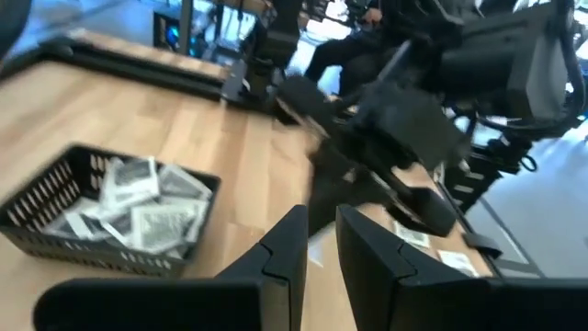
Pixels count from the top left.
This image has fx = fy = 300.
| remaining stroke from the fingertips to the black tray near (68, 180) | 18.3 centimeters |
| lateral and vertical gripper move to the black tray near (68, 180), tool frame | left by 24.5 centimeters, then down by 6.0 centimeters |
